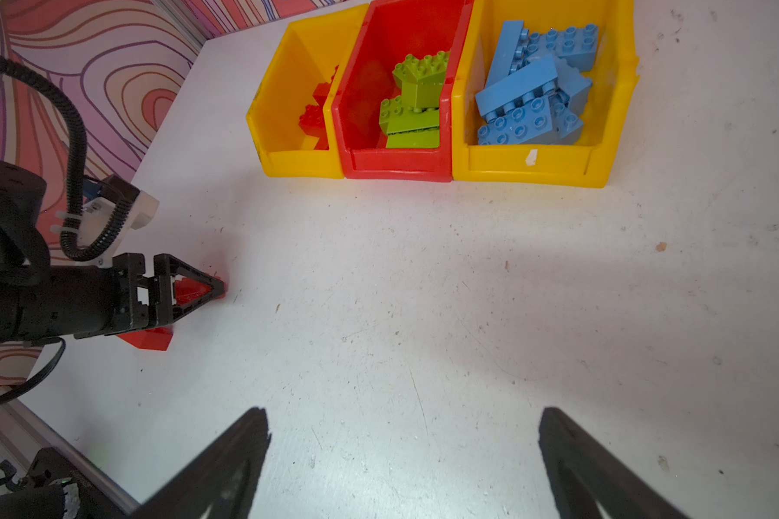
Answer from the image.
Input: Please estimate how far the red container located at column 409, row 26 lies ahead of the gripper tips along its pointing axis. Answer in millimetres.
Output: 341 millimetres.
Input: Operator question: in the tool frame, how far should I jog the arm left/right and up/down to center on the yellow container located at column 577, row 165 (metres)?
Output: 0.137 metres right and 0.045 metres up.
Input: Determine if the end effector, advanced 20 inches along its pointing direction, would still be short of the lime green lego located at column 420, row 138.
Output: No.
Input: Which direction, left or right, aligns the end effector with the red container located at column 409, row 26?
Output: Right.
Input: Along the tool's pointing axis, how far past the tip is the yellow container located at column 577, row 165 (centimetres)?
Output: 16.5 centimetres.
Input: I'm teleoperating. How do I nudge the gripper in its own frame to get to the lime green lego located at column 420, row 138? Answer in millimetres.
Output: 23 millimetres right, 55 millimetres up and 247 millimetres forward.
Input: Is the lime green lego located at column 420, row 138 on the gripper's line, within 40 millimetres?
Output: No.
